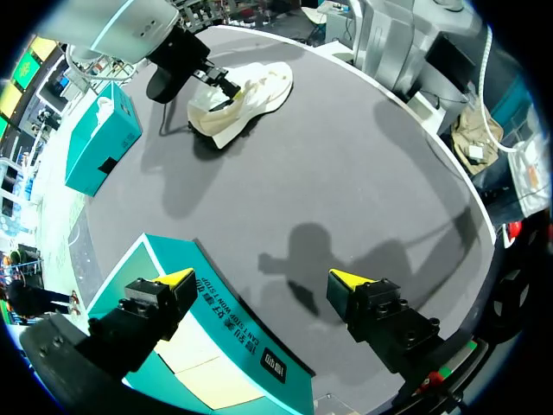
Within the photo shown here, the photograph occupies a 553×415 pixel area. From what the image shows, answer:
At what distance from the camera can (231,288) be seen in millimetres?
305

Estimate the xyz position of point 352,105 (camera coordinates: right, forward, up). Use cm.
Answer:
(20.2, 36.7, 24.8)

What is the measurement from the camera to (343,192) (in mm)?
321

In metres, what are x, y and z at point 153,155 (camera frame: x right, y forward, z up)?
(-0.313, 0.402, 0.139)

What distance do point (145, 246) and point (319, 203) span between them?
289mm

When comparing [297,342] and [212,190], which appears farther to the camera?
[212,190]

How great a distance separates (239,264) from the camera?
314 mm

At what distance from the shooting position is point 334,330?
0.263 metres

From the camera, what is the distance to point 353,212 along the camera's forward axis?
31.0 centimetres

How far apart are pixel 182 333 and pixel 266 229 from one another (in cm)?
28.6

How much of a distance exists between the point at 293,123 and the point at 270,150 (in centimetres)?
8.5

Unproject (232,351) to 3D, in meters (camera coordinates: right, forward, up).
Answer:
(-0.046, 0.167, -0.175)

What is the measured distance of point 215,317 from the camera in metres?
0.202

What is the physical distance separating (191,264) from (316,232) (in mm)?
216

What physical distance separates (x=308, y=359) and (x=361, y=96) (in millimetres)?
616

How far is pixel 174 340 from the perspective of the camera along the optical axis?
0.277 m

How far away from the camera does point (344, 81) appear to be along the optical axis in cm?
39.2

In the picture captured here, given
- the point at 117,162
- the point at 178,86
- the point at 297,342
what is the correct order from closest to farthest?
the point at 178,86 → the point at 297,342 → the point at 117,162

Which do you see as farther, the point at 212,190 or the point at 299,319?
the point at 212,190

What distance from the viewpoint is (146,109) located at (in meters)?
0.467

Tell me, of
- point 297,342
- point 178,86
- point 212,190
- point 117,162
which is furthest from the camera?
point 117,162

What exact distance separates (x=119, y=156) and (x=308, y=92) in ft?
1.935

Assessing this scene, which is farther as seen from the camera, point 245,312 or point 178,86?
point 245,312
